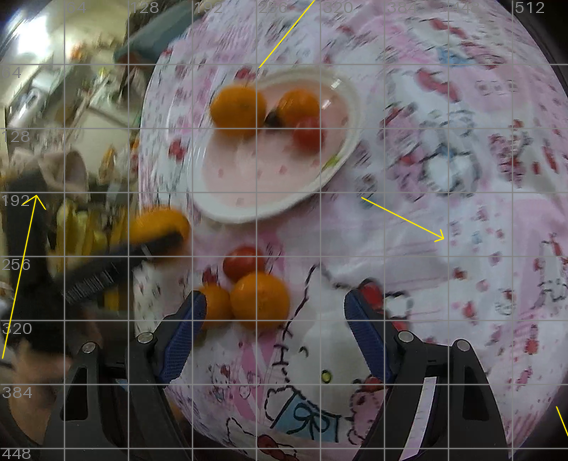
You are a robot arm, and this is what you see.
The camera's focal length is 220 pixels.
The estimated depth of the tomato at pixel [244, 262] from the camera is 7 inches.
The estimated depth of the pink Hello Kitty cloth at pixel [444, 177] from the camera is 5 inches.
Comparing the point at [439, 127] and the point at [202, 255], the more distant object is the point at [202, 255].
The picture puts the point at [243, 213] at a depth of 7 inches.
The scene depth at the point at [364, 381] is 4 inches.
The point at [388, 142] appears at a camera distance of 6 inches.
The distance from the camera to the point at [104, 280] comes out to 4 inches.
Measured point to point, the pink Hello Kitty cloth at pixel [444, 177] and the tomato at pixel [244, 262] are 7 inches apart.
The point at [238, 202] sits 8 inches from the camera.
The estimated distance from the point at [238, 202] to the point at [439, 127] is 7 inches.
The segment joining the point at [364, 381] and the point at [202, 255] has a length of 7 inches.
